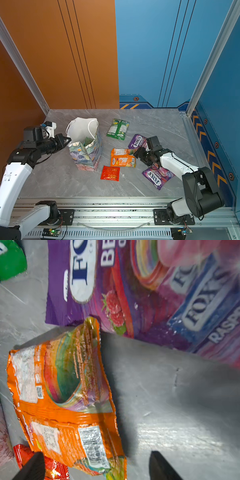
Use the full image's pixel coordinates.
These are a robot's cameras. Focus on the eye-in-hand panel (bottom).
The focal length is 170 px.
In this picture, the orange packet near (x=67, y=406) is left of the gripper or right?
Left.
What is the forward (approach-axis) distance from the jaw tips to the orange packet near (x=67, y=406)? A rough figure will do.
The orange packet near (x=67, y=406) is 4 centimeters ahead.
